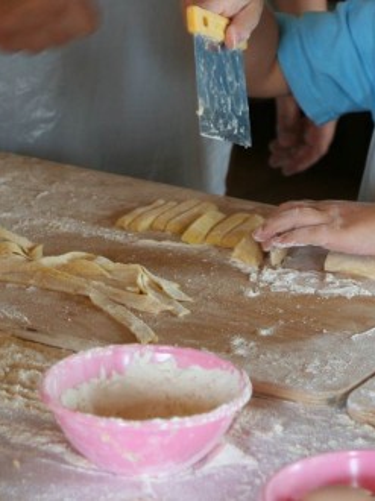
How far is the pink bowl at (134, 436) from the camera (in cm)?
145.2
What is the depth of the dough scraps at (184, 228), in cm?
181.8
